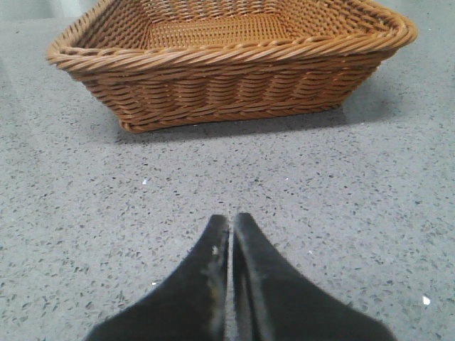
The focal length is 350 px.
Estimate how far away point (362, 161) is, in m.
0.222
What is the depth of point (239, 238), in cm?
9.3
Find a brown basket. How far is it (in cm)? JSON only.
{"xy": [234, 79], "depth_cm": 22.3}
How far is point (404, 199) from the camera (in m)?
0.193
